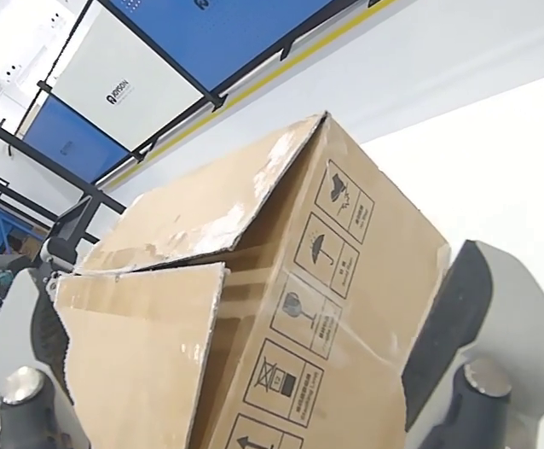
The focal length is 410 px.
Give me the depth of pixel (327, 140). (Unit: millimeters) Roughly is fine. Reply in plain English.
Pixel (327, 140) appears at a camera distance of 255 millimetres.
What is the distance between pixel (310, 192) and pixel (328, 118), measured point to point? (Unit: millimeters) Roughly is fine. Reply in plain English.
Pixel (310, 192) and pixel (328, 118) are 53 millimetres apart.
farther from camera: pixel (201, 326) or pixel (328, 118)? Reply in plain English.
Looking at pixel (201, 326) and pixel (328, 118), the one further back is pixel (328, 118).
Is pixel (187, 387) or is pixel (375, 178) the farther one from the camera? Reply in plain English.
Given pixel (187, 387) and pixel (375, 178), the farther one from the lens is pixel (375, 178).
Need depth of pixel (310, 192) from the camera. (Unit: millimeters) Roughly is fine. Reply in plain English.
Pixel (310, 192) sits 242 millimetres from the camera.
Has pixel (89, 391) got more than 200 millimetres of space between it and the camera?
yes
what's the real distance pixel (327, 140) to pixel (375, 178)
(Unit: millimeters) Roughly is fine. Reply in plain English.
Pixel (327, 140) and pixel (375, 178) sit about 49 millimetres from each other.
